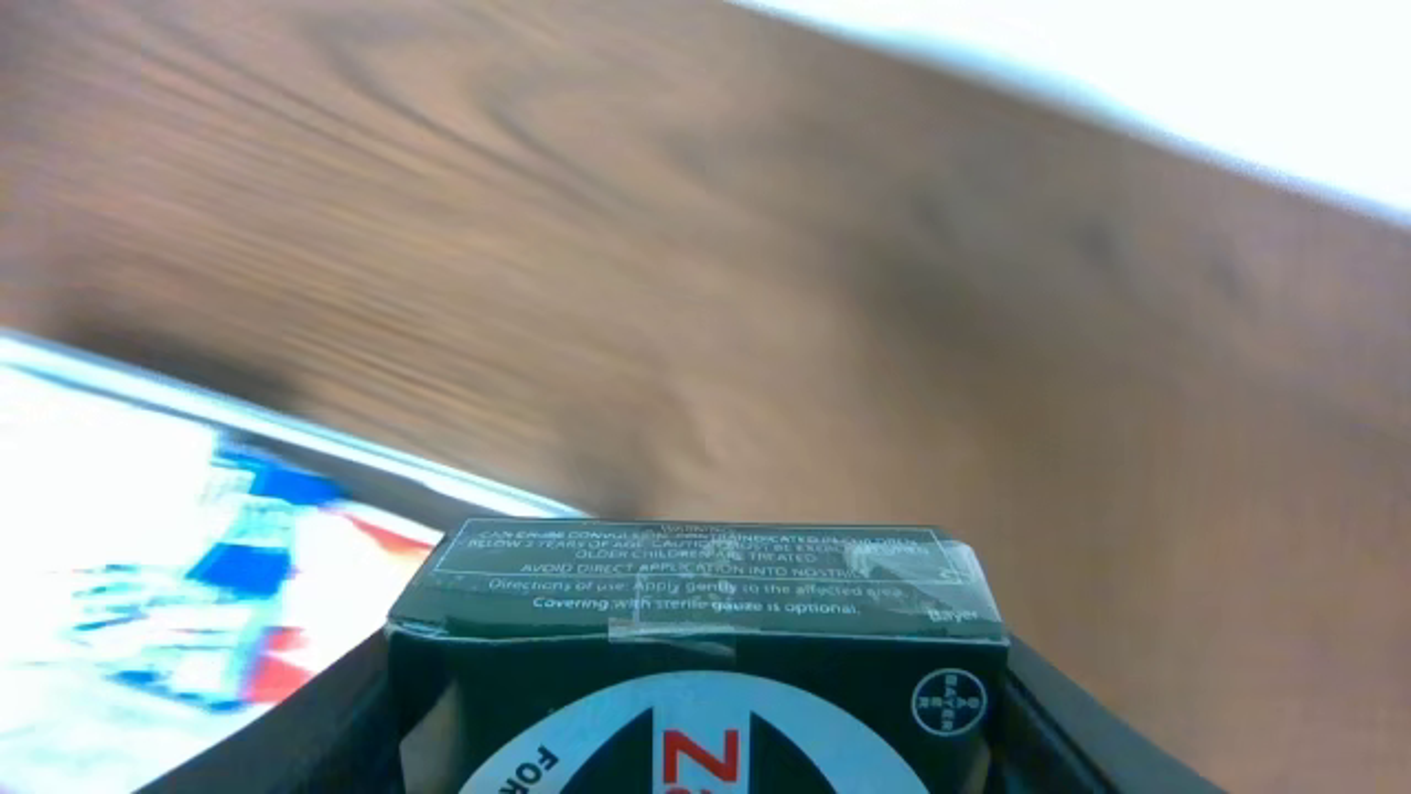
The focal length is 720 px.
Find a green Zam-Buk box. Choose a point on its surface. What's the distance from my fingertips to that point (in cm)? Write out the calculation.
Where the fingertips would meet: at (697, 657), depth ≈ 9.5 cm
Green Zam-Buk box: at (673, 658), depth ≈ 6.8 cm
Forward = object depth − fingertip depth = 6.8 − 9.5 = -2.7 cm
Right of the fingertips ≈ -0.2 cm
Down from the fingertips ≈ -1.0 cm
Distance = √(forward² + right² + down²) = √((-2.7)² + (-0.2)² + (-1.0)²) = 2.9 cm
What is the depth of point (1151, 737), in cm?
34.9
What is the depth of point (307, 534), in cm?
30.6
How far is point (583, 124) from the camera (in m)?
0.384
